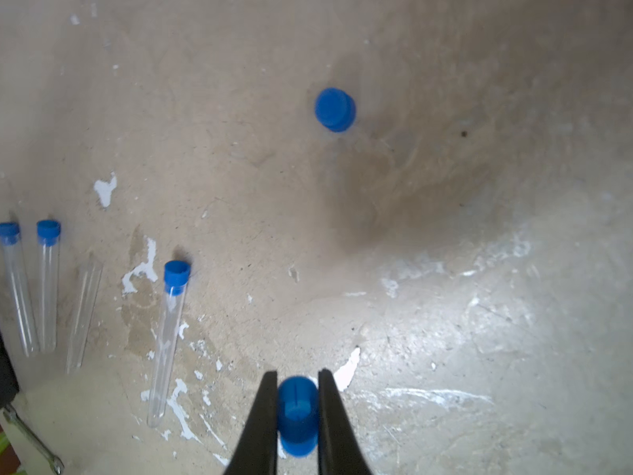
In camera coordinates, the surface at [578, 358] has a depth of 0.12 m.
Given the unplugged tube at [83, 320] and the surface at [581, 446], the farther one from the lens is the unplugged tube at [83, 320].
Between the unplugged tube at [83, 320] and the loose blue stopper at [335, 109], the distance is 0.31 m.
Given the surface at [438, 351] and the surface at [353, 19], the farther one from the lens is the surface at [438, 351].
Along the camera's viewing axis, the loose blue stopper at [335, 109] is 0.11 m out.
